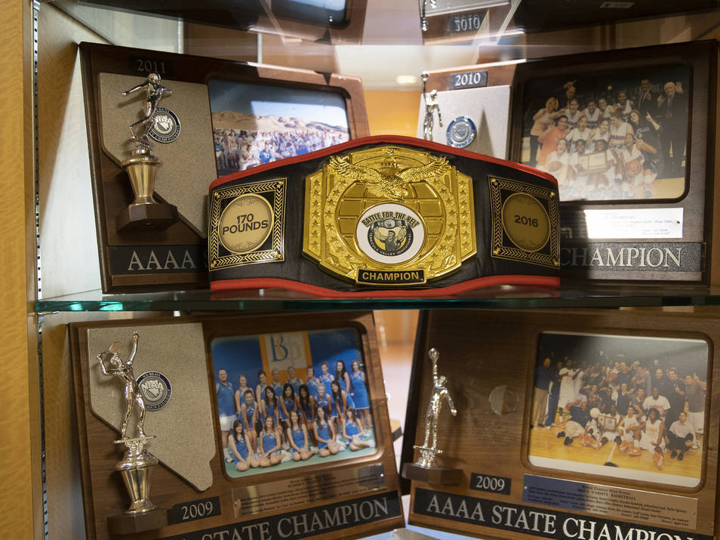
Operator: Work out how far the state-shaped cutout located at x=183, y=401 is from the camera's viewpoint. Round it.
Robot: Maybe 1.5 meters.
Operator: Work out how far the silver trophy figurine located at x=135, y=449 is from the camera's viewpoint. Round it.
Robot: Maybe 1.4 meters.
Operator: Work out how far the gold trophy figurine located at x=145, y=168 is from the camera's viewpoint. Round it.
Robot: Maybe 1.5 meters.
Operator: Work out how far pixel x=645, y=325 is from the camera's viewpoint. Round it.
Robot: Maybe 1.5 meters.
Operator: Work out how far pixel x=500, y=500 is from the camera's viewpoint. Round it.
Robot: Maybe 1.6 meters.
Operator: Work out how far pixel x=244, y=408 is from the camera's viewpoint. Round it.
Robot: Maybe 1.6 meters.
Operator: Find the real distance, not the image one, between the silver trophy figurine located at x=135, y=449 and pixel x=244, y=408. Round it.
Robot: Approximately 0.2 meters.
